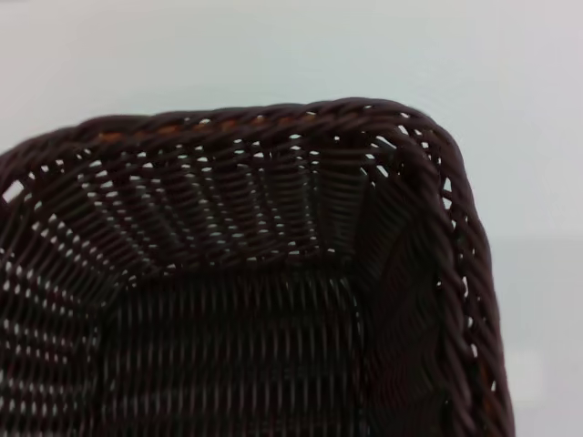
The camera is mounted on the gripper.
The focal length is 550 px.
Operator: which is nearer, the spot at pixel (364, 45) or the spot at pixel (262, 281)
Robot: That's the spot at pixel (262, 281).
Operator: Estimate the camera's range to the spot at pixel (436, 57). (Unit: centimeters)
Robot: It's 36.8 centimeters away.
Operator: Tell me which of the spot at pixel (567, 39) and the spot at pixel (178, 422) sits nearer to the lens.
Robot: I'd say the spot at pixel (178, 422).
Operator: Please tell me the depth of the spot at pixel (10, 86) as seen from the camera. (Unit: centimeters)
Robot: Estimated at 40.4 centimeters.
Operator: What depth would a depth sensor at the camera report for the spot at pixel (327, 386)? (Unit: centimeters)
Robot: About 30.0 centimeters from the camera.
